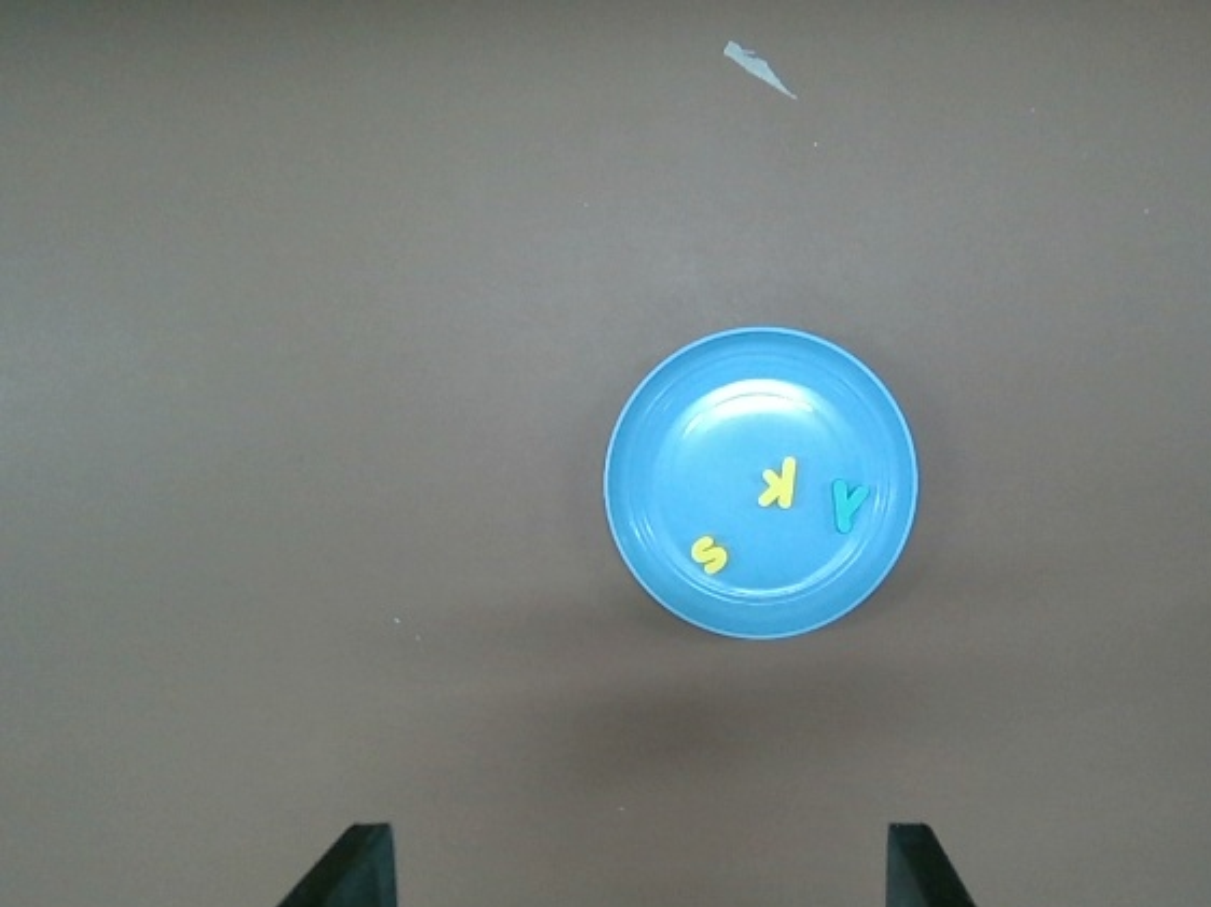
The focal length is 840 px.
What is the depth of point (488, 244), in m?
0.535
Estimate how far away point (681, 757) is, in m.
0.575
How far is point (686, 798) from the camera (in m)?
0.579
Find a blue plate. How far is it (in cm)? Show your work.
Position in the image: (763, 472)
Opposite edges: (692, 344), (831, 622)
Size in pixels = sqrt((831 - 692)**2 + (622 - 344)**2) = 311 px
Physical size ~ 19.8 cm
Depth = focal length * physical size / size in pixels = 840 * 19.8 / 311 = 53.5 cm
